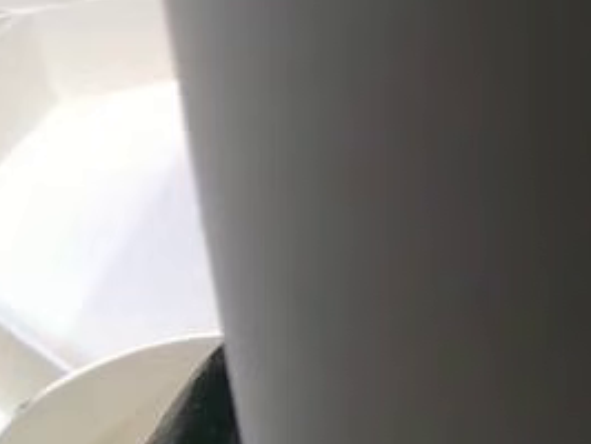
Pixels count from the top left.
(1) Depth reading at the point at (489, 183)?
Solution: 4.9 centimeters from the camera.
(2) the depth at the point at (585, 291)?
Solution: About 5.0 centimeters.
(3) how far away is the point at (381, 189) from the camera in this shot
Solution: Roughly 5.2 centimeters.
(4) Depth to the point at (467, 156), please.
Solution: The point at (467, 156) sits about 4.9 centimeters away.
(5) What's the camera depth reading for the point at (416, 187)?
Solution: Looks like 5.1 centimeters.
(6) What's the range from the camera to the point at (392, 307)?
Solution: It's 5.5 centimeters away.
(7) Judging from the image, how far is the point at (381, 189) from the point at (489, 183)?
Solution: 0.7 centimeters
